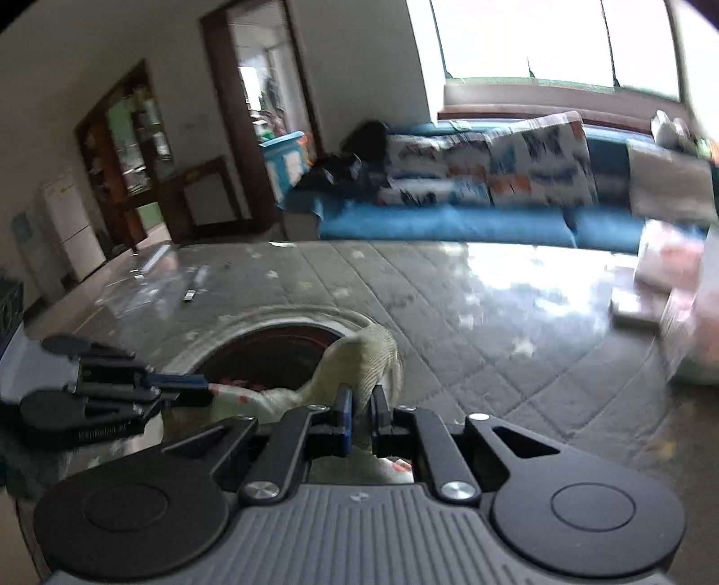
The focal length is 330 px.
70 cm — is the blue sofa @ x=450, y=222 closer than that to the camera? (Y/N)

N

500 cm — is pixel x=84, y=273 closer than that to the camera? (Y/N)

Y

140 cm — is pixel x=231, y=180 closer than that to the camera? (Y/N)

N

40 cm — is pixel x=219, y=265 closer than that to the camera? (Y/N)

N

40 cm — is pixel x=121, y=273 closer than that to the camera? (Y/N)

N

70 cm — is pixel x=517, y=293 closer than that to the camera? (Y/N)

Y

